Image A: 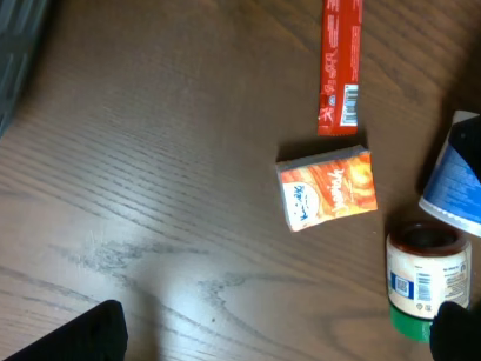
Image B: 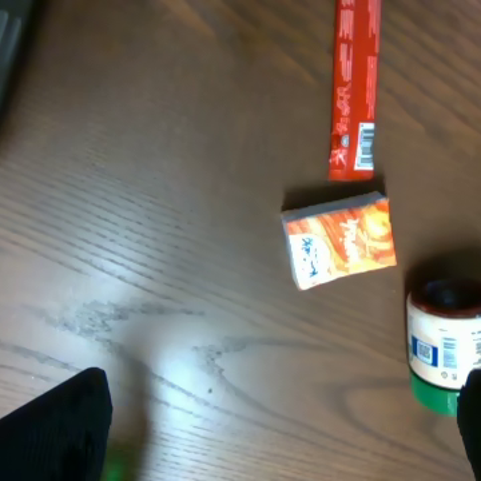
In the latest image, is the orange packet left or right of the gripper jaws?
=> Right
